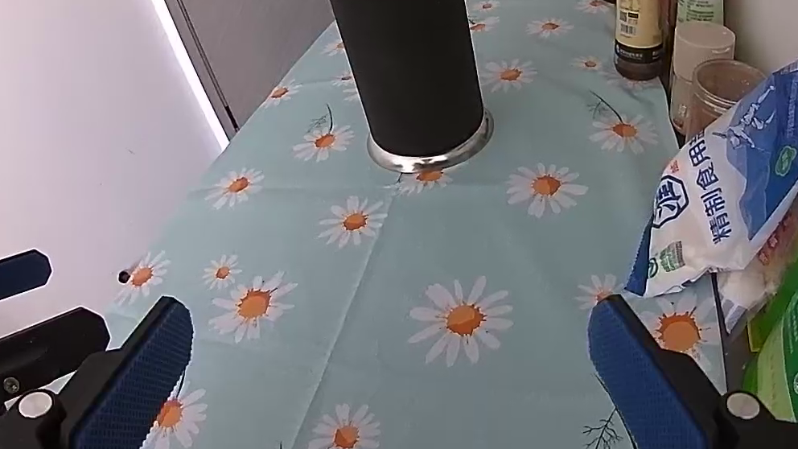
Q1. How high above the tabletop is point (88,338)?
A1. about 16.6 centimeters

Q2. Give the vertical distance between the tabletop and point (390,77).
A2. about 8.8 centimeters

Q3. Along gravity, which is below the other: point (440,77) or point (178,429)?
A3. point (178,429)

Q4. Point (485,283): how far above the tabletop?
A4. about 0.0 centimeters

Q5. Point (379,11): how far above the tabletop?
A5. about 14.5 centimeters

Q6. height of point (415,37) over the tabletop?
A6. about 11.9 centimeters

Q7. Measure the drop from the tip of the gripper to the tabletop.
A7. about 16.0 centimeters

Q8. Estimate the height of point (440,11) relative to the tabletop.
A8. about 13.2 centimeters

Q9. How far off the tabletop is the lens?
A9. about 26.4 centimeters

